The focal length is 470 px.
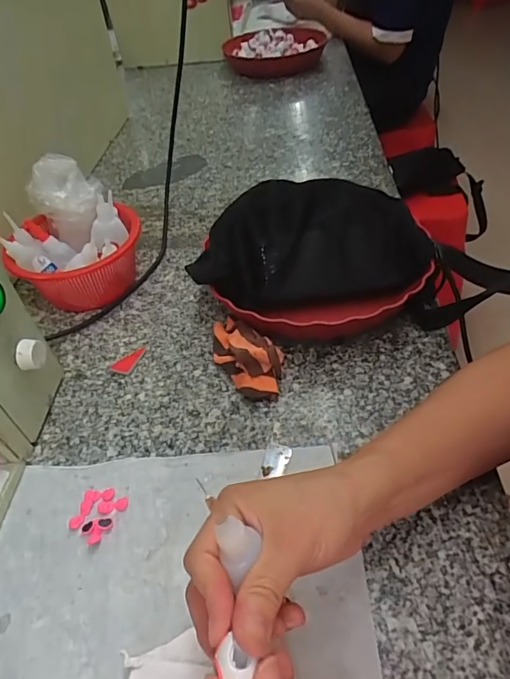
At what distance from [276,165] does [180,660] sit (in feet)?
2.25

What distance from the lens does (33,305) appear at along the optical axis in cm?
56.4

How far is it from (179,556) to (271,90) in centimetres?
99.6

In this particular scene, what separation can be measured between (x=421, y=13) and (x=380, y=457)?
4.324 feet

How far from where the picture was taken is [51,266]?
0.52 meters

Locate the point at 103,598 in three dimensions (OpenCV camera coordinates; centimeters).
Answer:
(-10.6, 18.2, 32.7)

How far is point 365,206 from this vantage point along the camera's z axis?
499 mm

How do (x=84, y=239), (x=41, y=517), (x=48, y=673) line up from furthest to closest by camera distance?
(x=84, y=239), (x=41, y=517), (x=48, y=673)

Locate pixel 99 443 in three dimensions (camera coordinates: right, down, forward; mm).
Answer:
(-139, 93, 418)

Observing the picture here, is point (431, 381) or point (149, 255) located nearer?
point (431, 381)

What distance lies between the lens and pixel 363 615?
306mm

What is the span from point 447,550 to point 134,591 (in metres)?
0.22

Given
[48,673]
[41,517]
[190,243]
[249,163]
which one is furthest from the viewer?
[249,163]

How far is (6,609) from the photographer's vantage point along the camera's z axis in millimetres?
326

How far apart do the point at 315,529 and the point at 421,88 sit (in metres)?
1.39

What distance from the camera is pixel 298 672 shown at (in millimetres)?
284

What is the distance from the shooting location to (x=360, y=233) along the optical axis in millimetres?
498

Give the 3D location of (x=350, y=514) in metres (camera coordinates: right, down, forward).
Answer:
(0.052, 0.095, 0.255)

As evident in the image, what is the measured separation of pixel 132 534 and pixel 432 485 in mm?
222

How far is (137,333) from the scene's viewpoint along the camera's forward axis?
0.51m

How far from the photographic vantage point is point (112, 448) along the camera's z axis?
412 mm

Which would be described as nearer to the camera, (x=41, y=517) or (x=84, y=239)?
(x=41, y=517)

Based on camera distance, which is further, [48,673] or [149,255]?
[149,255]
